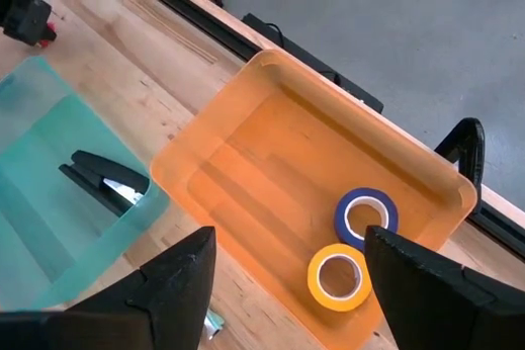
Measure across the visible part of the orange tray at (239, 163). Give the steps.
Physical span ~ 21.0 cm
Edge pixels: (243, 267), (385, 120)
Apparent span = sqrt((385 - 243)**2 + (267 - 120)**2) = 204 px
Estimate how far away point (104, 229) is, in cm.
39.0
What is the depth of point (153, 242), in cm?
37.6
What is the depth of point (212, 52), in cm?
44.2
